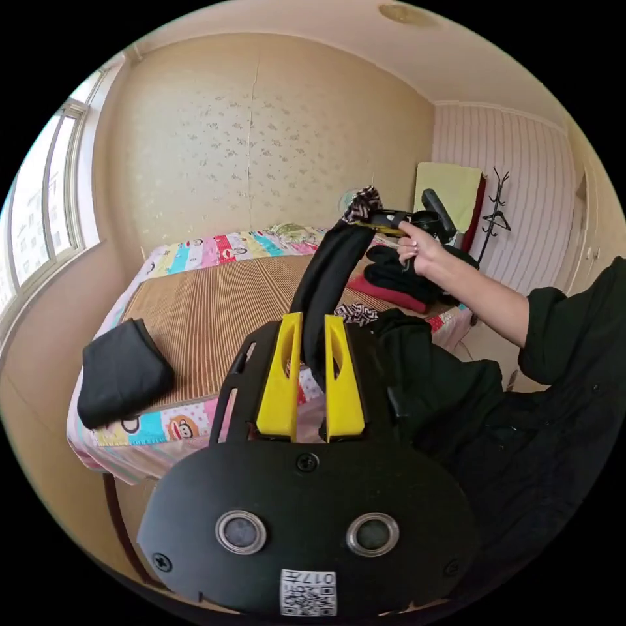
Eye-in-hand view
Operator: depth from camera for the spot at pixel [276, 289]
Measure in metres. Answer in JSON.
Robot: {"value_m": 0.89}
Operator: What's the camera depth reading for the spot at pixel [358, 280], in metres? Answer in JSON.
Robot: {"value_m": 0.94}
Operator: How far from the camera would you say the spot at pixel [426, 311] is, in metres? Answer in JSON.
Robot: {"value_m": 0.81}
Operator: Taking the spot at pixel [362, 174] as the reference, how far behind it is the spot at pixel [400, 187] in depth, in metres? Answer in JSON.
Robot: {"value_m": 0.30}
Operator: When you look at this photo, can you tell me which of the two, the spot at pixel [328, 205] or the spot at pixel [283, 234], is positioned farther away from the camera that took it? Answer in JSON.
Robot: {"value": "spot at pixel [328, 205]"}
Operator: How distant is the spot at pixel [400, 187] from the spot at pixel [362, 174], in metres? Answer in JSON.
Robot: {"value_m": 0.76}
